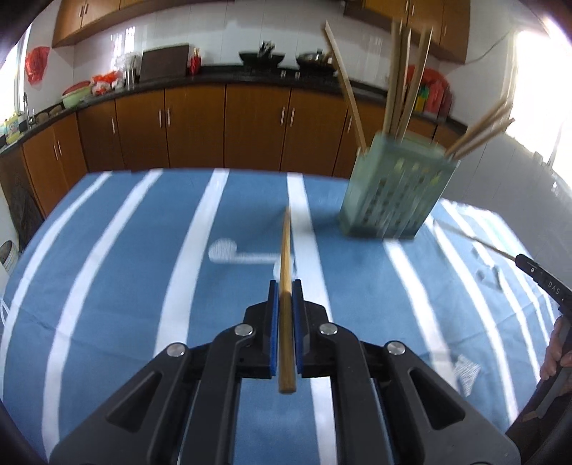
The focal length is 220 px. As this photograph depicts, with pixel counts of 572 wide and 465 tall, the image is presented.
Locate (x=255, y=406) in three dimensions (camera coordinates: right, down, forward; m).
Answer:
(-0.023, 0.132, 0.128)

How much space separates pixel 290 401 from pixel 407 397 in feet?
0.436

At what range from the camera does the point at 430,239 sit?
319 mm

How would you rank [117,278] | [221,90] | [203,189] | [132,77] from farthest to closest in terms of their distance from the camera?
[132,77] > [221,90] > [203,189] > [117,278]

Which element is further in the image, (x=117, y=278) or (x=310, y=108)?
(x=310, y=108)

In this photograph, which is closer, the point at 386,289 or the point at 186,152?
the point at 386,289

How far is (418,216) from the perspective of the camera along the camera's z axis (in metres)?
0.276

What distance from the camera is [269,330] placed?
74 mm

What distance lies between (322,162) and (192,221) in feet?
4.366

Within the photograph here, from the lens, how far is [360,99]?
1.157m

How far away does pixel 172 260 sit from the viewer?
8.68 inches

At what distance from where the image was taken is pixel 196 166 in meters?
1.341

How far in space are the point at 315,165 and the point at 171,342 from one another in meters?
1.460

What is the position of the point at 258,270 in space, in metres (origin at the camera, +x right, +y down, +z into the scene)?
(-0.028, 0.039, 0.230)

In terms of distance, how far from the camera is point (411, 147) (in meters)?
0.197

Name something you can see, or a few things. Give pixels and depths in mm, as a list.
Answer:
- striped tabletop (118, 286): 180 mm
- green holder (393, 193): 245 mm

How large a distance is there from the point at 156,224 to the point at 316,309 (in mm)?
253

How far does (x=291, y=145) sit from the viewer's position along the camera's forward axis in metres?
1.344
